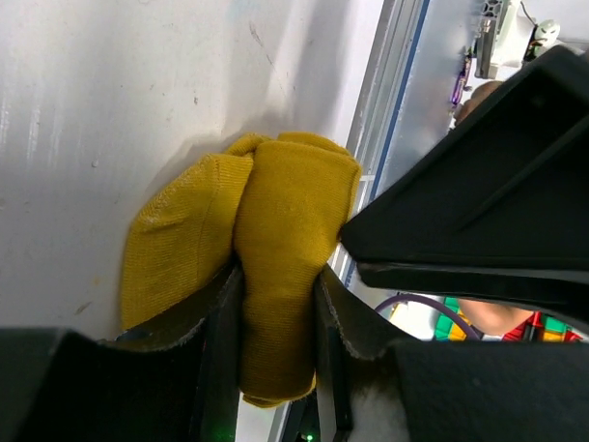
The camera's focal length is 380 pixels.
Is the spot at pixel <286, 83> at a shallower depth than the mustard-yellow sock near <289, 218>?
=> no
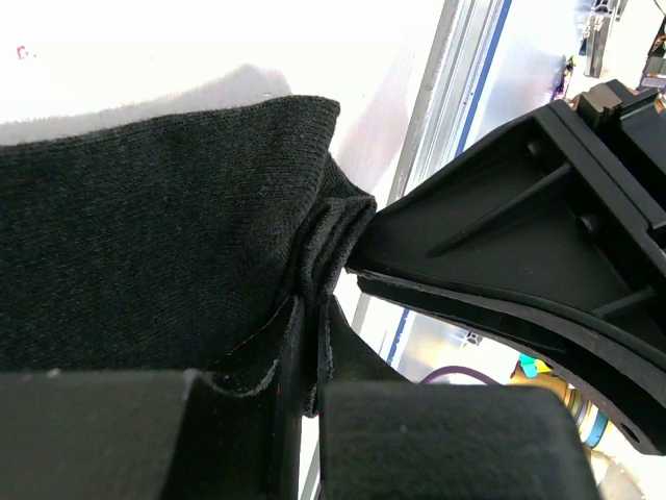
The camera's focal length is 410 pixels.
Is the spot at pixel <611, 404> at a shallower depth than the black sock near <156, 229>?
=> no
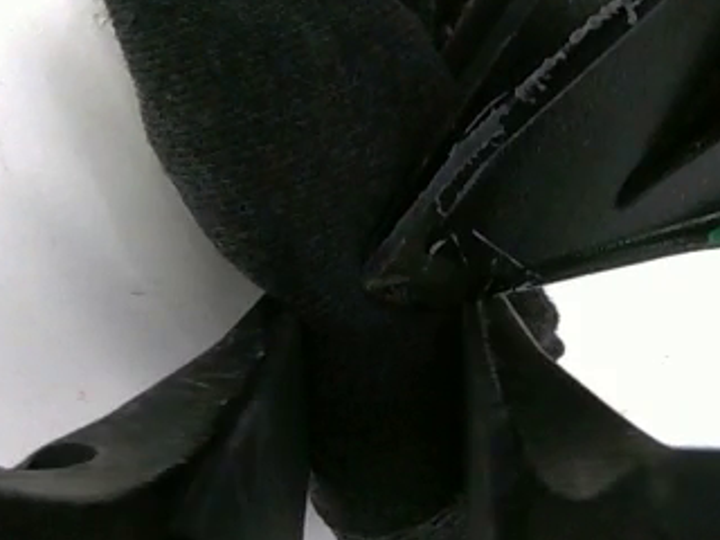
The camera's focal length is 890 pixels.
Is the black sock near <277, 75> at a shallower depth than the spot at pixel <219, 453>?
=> no
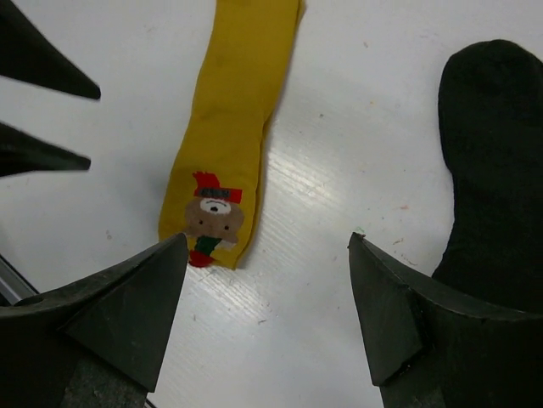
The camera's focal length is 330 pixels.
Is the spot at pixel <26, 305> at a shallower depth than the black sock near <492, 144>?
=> yes
